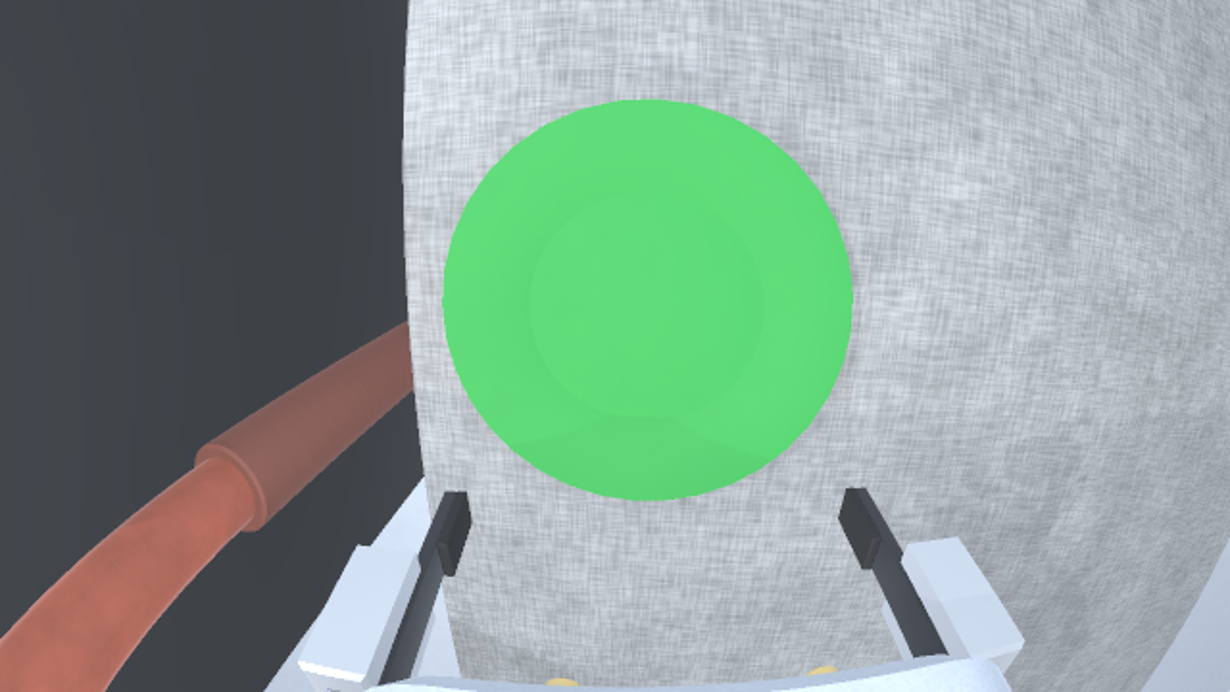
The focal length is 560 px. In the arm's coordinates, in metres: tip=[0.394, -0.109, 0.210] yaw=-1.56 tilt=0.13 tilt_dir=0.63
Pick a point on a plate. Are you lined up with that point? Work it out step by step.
Plate: pixel (648, 300)
Where the gripper would land: (662, 310)
Offset right in the image ≈ -0.009 m
Offset up in the image ≈ 0.005 m
Image right, in the arm's axes = (cos(yaw), sin(yaw)) = (cos(-1.56), sin(-1.56)) = (0.011, -1.000)
Image up, in the arm's axes = (-sin(yaw), cos(yaw)) = (1.000, 0.011)
Move = offset right × image right + offset up × image up = -0.009 × (0.011, -1.000) + 0.005 × (1.000, 0.011) = (0.005, 0.009) m
New position = tip + move = (0.394, -0.109) + (0.005, 0.009) = (0.399, -0.100) m
Distance to move = √(0.005² + 0.009²) = 0.010 m
Lined up (within 0.02 m)? 0.010 < 0.02, so yes
